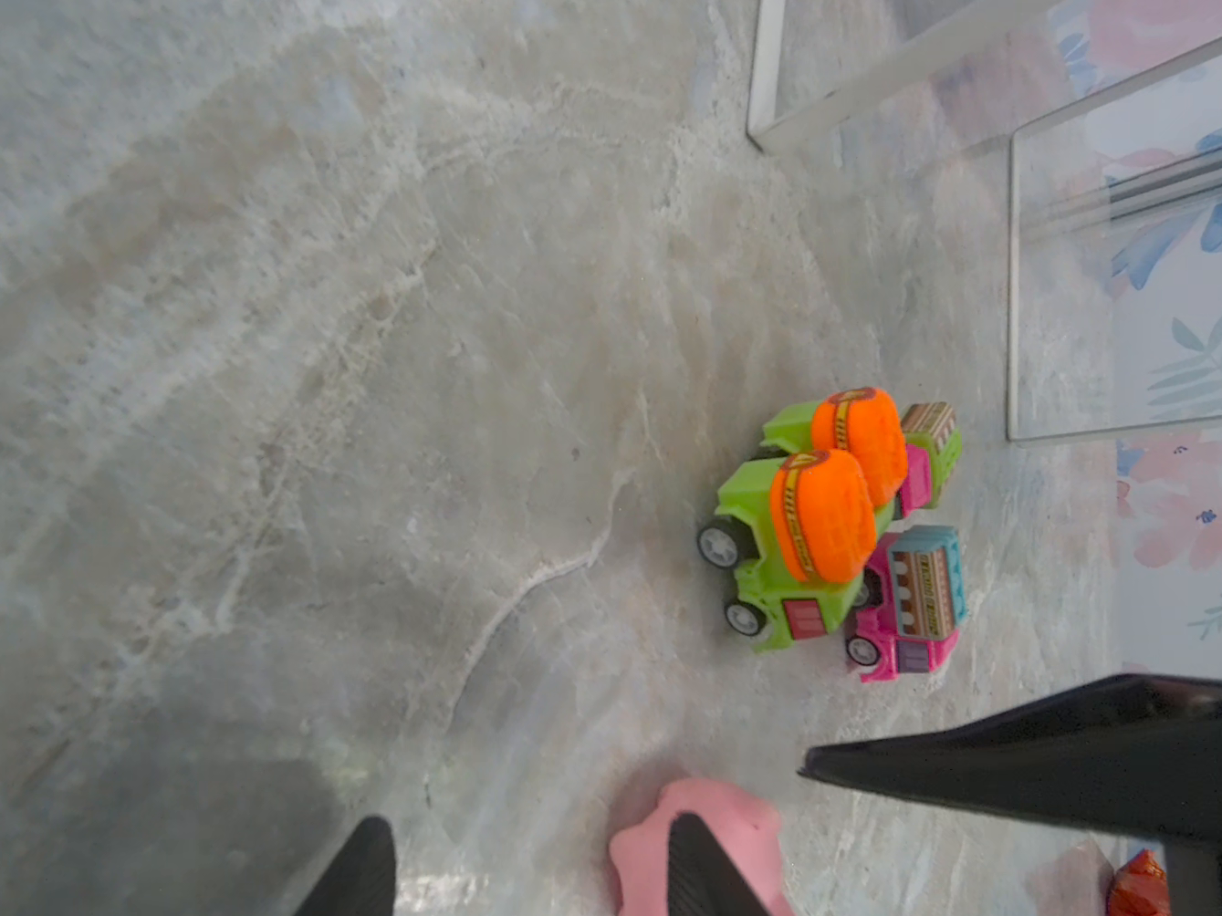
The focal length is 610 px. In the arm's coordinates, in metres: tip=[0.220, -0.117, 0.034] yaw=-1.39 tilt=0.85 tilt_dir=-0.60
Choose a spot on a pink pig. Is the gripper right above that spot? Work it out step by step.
Pink pig: pixel (743, 821)
Spot straight below the gripper: (437, 797)
Gap right in the picture ≈ 0.068 m
Gap up in the picture ≈ -0.014 m
Picture right, in the arm's axes = (cos(yaw), sin(yaw)) = (cos(-1.39), sin(-1.39)) = (0.180, -0.984)
Picture up, in the arm's axes = (-sin(yaw), cos(yaw)) = (0.984, 0.180)
Move = gap right × picture right + gap up × picture up = 0.068 × (0.180, -0.984) + (-0.014) × (0.984, 0.180) = (-0.002, -0.069) m
Goal = tip + move = (0.220, -0.117) + (-0.002, -0.069) = (0.218, -0.186) m
Distance to move = √((-0.002)² + (-0.069)²) = 0.069 m
Lined up (within 0.02 m)? 0.069 ≥ 0.02, so no
